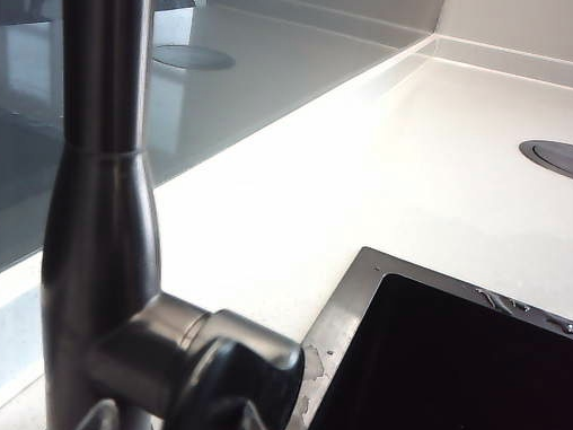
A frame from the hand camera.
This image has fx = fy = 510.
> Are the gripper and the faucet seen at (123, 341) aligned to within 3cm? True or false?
false
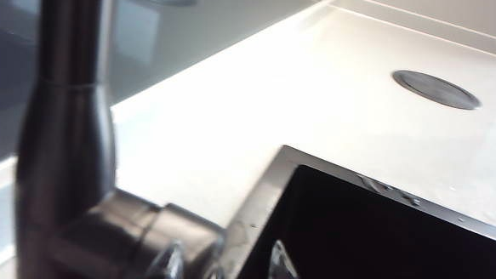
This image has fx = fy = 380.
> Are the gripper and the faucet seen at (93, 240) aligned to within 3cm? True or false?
false
